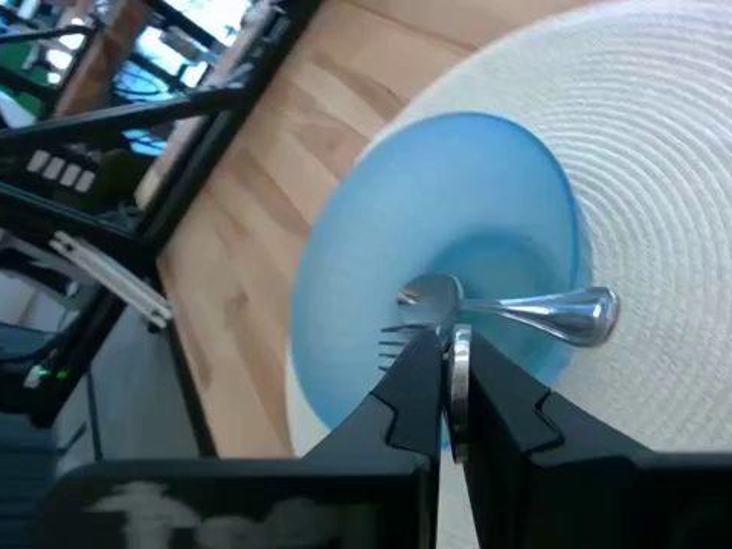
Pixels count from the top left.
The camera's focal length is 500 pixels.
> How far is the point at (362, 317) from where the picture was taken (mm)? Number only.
302
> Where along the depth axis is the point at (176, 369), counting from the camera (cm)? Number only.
50.1
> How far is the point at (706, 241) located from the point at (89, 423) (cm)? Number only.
285.3
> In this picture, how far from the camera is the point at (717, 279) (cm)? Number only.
20.0
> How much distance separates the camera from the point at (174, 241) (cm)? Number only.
60.5
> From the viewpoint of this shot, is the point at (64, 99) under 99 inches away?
Yes
